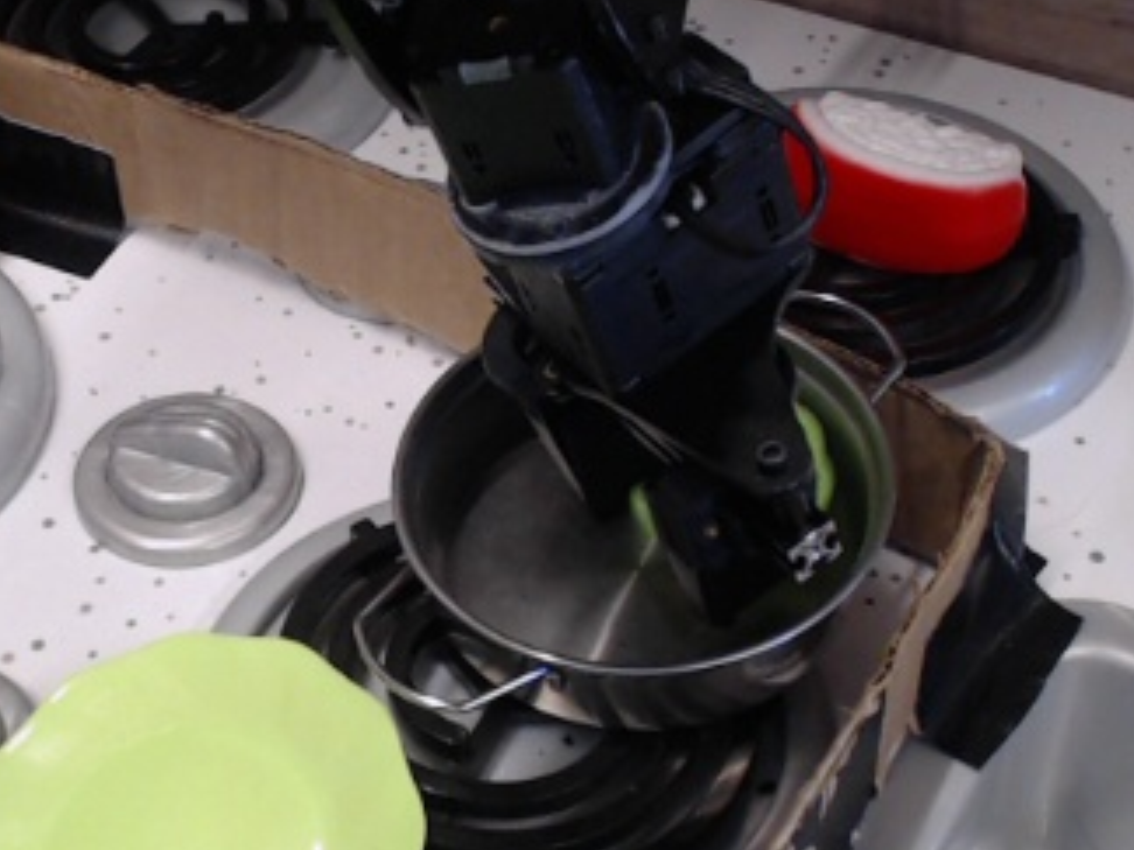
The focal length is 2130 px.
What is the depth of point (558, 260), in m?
0.352
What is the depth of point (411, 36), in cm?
34.0
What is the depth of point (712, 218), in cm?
36.8
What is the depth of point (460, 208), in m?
0.363
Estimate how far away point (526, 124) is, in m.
0.339
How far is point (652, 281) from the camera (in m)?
0.370
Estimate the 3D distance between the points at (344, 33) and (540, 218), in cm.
4.7
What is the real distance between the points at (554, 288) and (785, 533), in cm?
6.0
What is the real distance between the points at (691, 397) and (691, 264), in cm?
2.4
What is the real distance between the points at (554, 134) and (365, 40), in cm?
3.4
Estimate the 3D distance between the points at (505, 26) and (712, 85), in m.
0.046
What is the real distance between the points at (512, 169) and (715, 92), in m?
0.040
